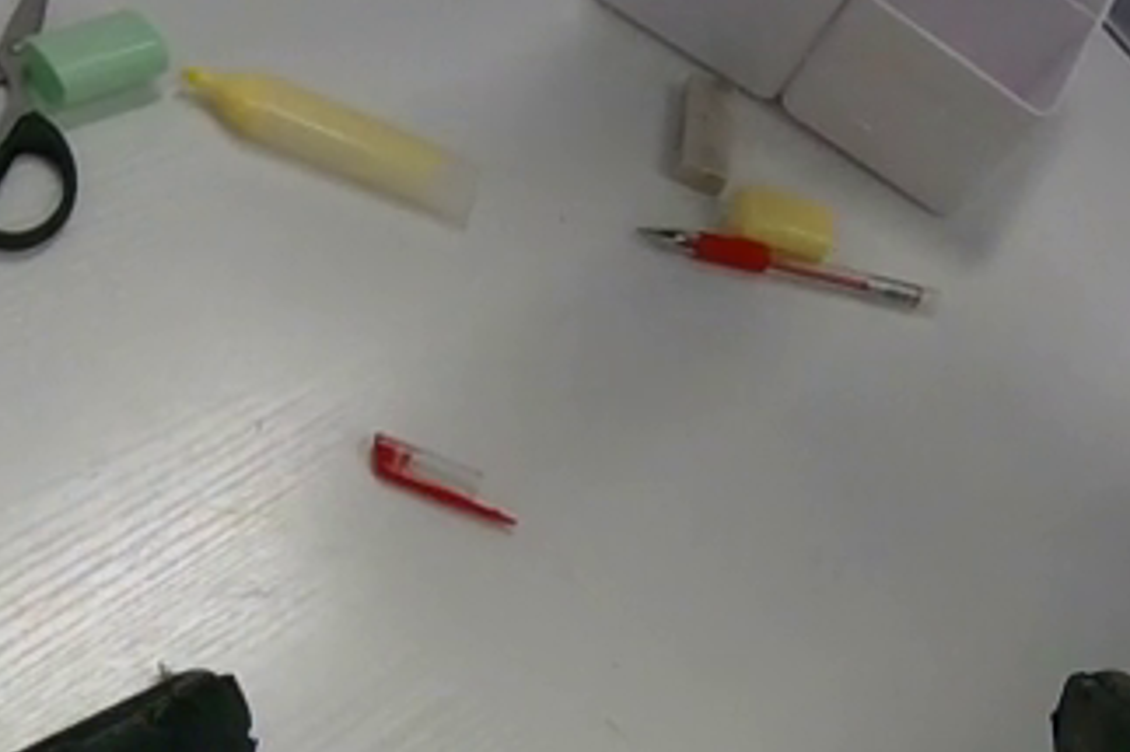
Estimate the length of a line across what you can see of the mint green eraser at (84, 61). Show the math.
Real size: about 4.3 cm
Endpoints: (25, 76), (161, 42)
Size in pixels = sqrt((161 - 25)^2 + (76 - 42)^2) = 140 px
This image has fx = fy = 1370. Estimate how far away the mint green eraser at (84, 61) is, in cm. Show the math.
Distance from the camera = focal length * real size / size in pixels = 1370 * 4.3 / 140 = 42.1 cm
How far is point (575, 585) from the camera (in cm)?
43.7
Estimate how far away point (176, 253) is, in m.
0.427
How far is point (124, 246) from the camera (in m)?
0.420
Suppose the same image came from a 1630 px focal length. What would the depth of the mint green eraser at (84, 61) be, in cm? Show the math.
Distance from the camera = focal length * real size / size in pixels = 1630 * 4.3 / 140 = 50.1 cm
